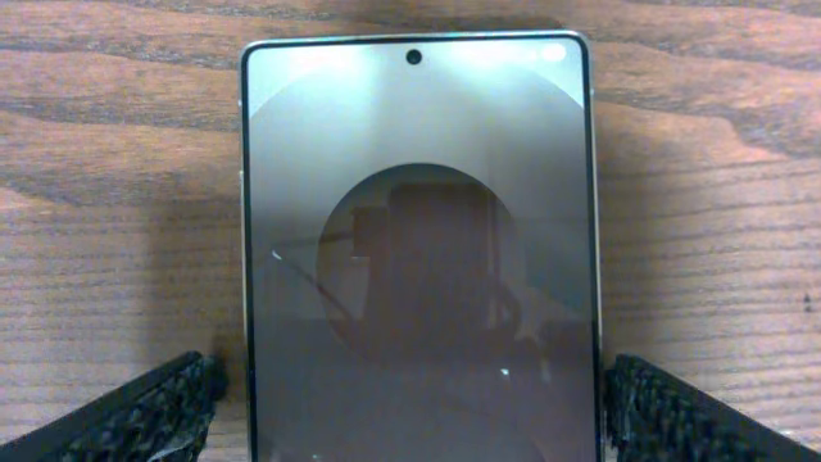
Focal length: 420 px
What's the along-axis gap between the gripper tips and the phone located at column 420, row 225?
1.2 centimeters

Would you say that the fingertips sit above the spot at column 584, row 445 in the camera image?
Yes

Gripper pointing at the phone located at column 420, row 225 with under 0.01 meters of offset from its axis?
No

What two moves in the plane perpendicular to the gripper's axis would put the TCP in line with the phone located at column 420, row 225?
Right by 0.2 centimeters / up by 3.3 centimeters

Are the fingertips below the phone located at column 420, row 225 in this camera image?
Yes

